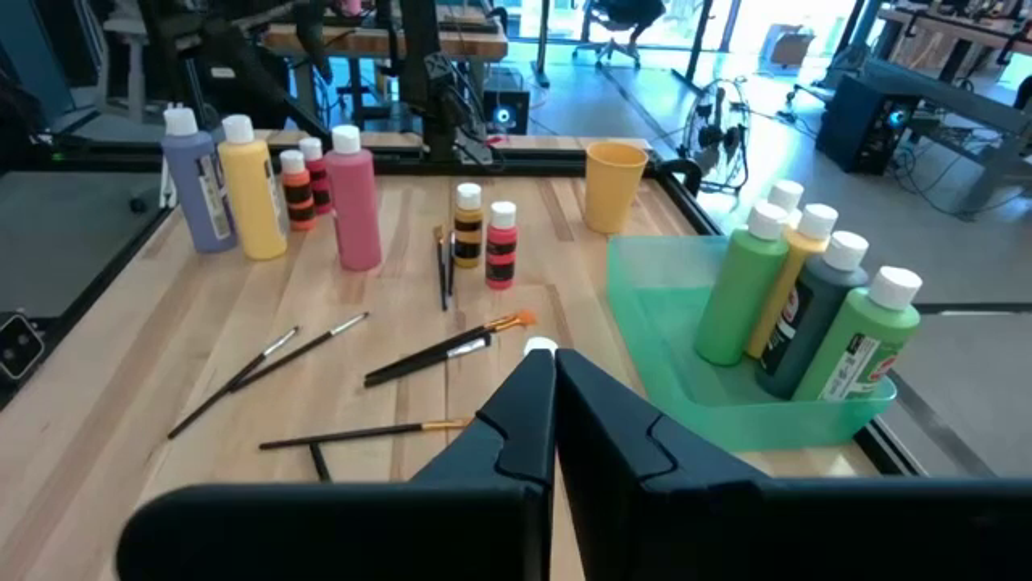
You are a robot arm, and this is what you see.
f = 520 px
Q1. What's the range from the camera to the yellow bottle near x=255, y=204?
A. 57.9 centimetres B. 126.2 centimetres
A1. A.

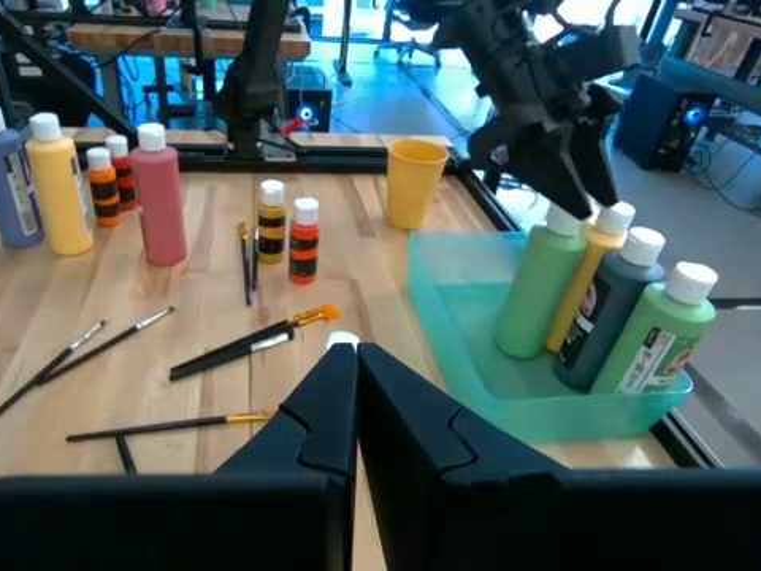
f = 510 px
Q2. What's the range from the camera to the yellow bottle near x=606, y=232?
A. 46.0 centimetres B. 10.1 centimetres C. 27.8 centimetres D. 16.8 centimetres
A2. A.

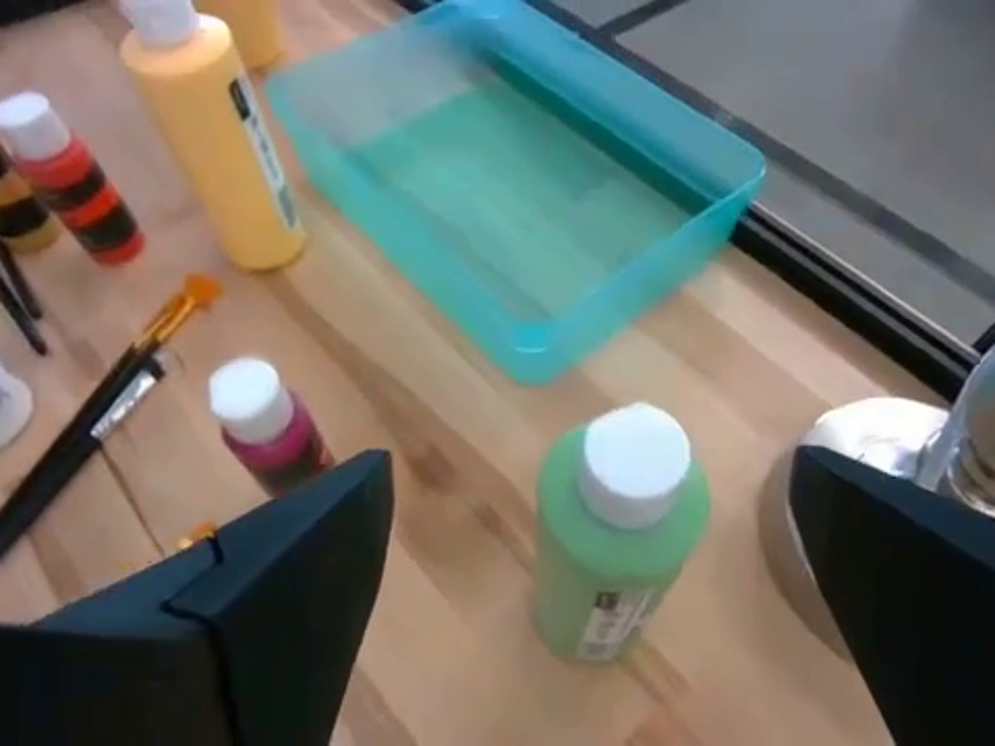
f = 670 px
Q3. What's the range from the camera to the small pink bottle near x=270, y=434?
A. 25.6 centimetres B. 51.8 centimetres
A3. A.

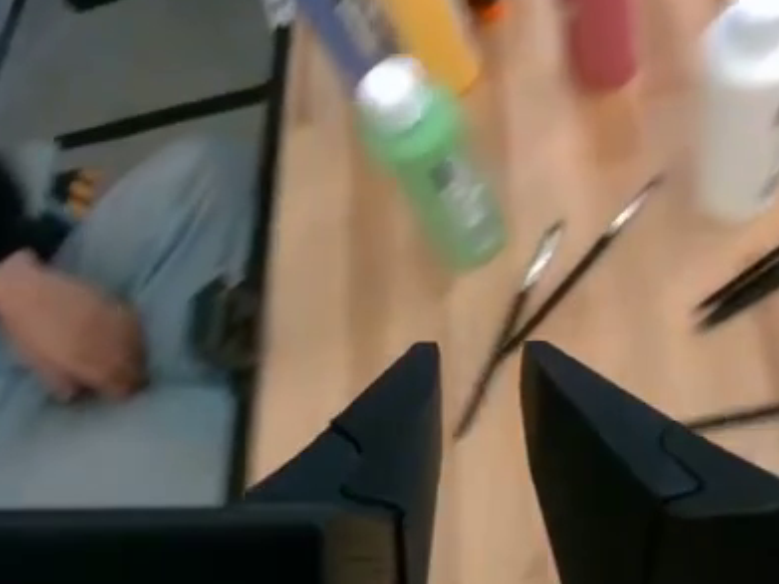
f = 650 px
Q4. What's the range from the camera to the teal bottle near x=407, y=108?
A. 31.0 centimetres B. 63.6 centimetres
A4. A.

